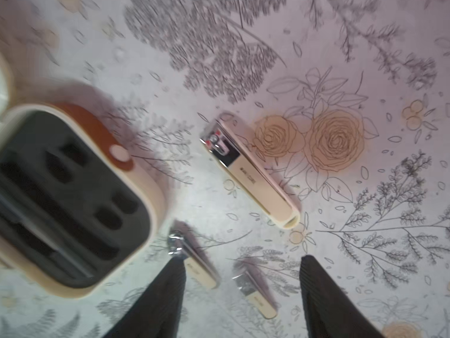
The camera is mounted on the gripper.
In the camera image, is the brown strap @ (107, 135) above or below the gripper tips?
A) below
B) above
B)
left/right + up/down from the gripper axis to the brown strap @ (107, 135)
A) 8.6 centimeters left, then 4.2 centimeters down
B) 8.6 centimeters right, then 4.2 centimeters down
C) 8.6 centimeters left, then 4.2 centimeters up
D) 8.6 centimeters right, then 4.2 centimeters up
C)
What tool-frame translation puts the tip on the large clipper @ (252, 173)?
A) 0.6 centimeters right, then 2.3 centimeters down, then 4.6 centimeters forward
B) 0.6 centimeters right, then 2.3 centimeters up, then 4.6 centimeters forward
B)
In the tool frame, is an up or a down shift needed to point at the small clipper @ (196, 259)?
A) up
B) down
B)
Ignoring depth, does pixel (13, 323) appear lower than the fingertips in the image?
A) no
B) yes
B)
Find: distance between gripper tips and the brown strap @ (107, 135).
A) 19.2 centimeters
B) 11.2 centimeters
B)
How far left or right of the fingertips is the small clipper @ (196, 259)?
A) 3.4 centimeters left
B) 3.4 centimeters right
A)
